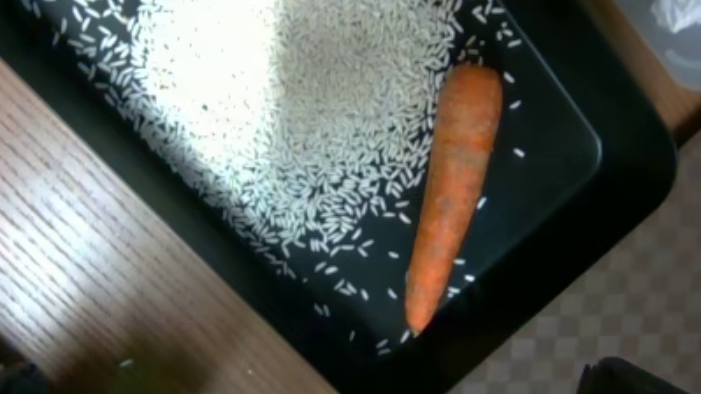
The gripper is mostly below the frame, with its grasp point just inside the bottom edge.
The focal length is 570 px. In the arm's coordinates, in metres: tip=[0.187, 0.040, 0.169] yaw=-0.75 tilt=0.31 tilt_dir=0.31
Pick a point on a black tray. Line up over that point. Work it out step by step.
Black tray: at (578, 196)
Where the gripper would land: (250, 191)
Error right in the picture ≈ 0.167 m
Error up in the picture ≈ -0.004 m
Picture right, in the arm's axes = (cos(yaw), sin(yaw)) = (cos(-0.75), sin(-0.75)) = (0.732, -0.682)
Picture up, in the arm's axes = (-sin(yaw), cos(yaw)) = (0.682, 0.732)
Move = error right · picture right + error up · picture up = 0.167 · (0.732, -0.682) + (-0.004) · (0.682, 0.732) = (0.120, -0.117) m
New position = tip + move = (0.187, 0.040) + (0.120, -0.117) = (0.307, -0.077) m
Distance to move = √(0.120² + (-0.117)²) = 0.168 m
Lined up before moving (within 0.02 m)? 0.168 ≥ 0.02, so no
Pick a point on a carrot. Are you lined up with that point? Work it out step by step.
Carrot: at (469, 111)
Where the gripper would land: (250, 191)
Error right in the picture ≈ 0.094 m
Error up in the picture ≈ 0.038 m
Picture right, in the arm's axes = (cos(yaw), sin(yaw)) = (cos(-0.75), sin(-0.75)) = (0.732, -0.682)
Picture up, in the arm's axes = (-sin(yaw), cos(yaw)) = (0.682, 0.732)
Move = error right · picture right + error up · picture up = 0.094 · (0.732, -0.682) + 0.038 · (0.682, 0.732) = (0.095, -0.036) m
New position = tip + move = (0.187, 0.040) + (0.095, -0.036) = (0.282, 0.004) m
Distance to move = √(0.095² + (-0.036)²) = 0.102 m
Lined up (within 0.02 m)? 0.102 ≥ 0.02, so no
